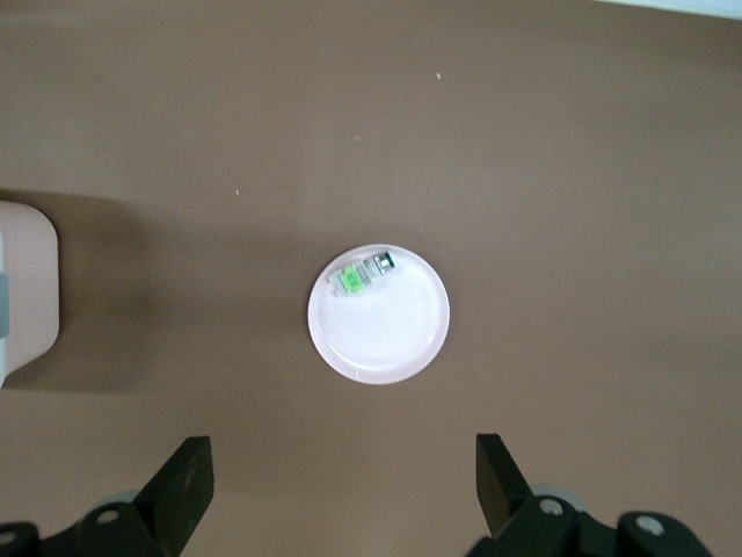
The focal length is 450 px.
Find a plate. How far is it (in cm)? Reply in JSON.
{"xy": [379, 335], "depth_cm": 60.5}
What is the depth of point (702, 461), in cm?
65.8
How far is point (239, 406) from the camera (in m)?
0.612
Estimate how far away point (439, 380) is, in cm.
62.1
